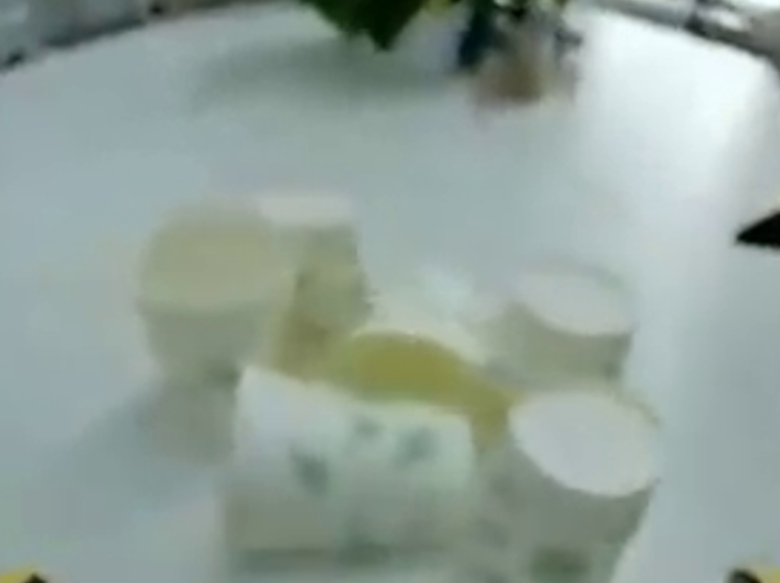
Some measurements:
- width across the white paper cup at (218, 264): 61 mm
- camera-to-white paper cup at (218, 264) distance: 241 mm
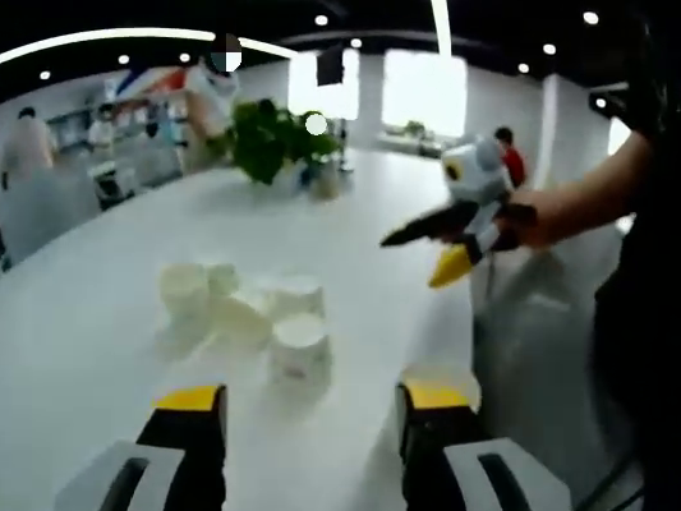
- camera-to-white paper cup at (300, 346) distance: 235 mm
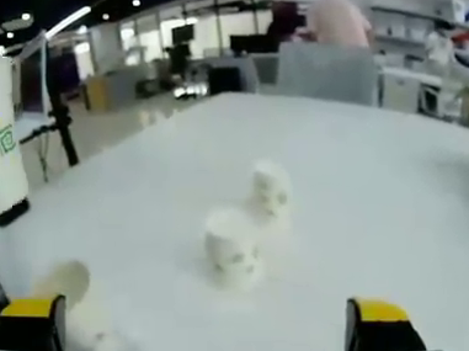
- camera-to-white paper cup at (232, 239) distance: 254 mm
